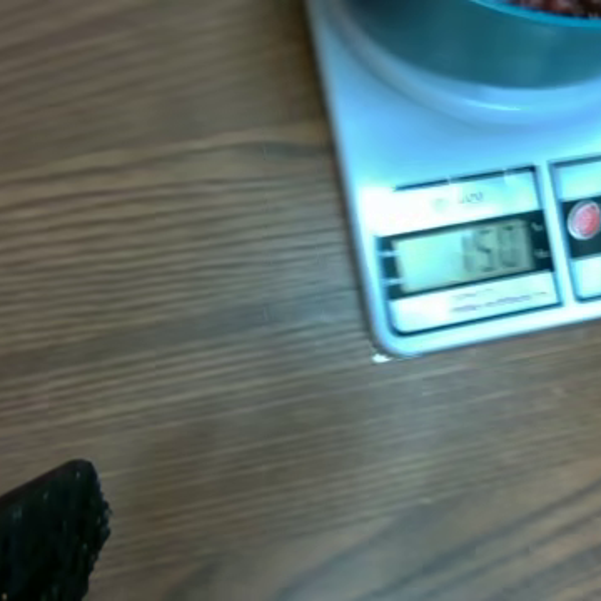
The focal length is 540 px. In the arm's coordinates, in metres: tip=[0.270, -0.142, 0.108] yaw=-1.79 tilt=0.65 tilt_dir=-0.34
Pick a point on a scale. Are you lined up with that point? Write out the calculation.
Scale: pixel (538, 197)
Spot straight below the gripper: (339, 443)
Error right in the picture ≈ 0.074 m
Error up in the picture ≈ 0.095 m
Picture right, in the arm's axes = (cos(yaw), sin(yaw)) = (cos(-1.79), sin(-1.79)) = (-0.217, -0.976)
Picture up, in the arm's axes = (-sin(yaw), cos(yaw)) = (0.976, -0.217)
Move = error right × picture right + error up × picture up = 0.074 × (-0.217, -0.976) + 0.095 × (0.976, -0.217) = (0.077, -0.093) m
New position = tip + move = (0.270, -0.142) + (0.077, -0.093) = (0.347, -0.235) m
Length of the move = √(0.077² + (-0.093)²) = 0.121 m
Lined up (within 0.02 m)? 0.121 ≥ 0.02, so no
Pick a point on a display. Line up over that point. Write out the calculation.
Display: pixel (466, 256)
Spot straight below the gripper: (339, 443)
Error right in the picture ≈ 0.046 m
Error up in the picture ≈ 0.072 m
Picture right, in the arm's axes = (cos(yaw), sin(yaw)) = (cos(-1.79), sin(-1.79)) = (-0.217, -0.976)
Picture up, in the arm's axes = (-sin(yaw), cos(yaw)) = (0.976, -0.217)
Move = error right × picture right + error up × picture up = 0.046 × (-0.217, -0.976) + 0.072 × (0.976, -0.217) = (0.060, -0.061) m
New position = tip + move = (0.270, -0.142) + (0.060, -0.061) = (0.330, -0.203) m
Length of the move = √(0.060² + (-0.061)²) = 0.086 m
Lined up to begin with (within 0.02 m)? 0.086 ≥ 0.02, so no
